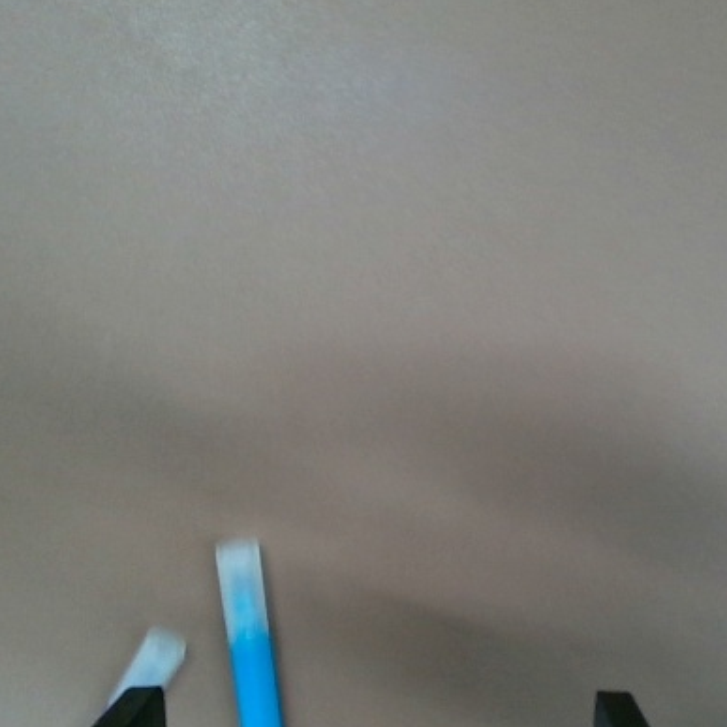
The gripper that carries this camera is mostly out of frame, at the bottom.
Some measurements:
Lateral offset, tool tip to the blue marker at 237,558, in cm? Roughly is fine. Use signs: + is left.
+6
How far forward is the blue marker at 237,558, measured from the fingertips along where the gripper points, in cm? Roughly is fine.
10
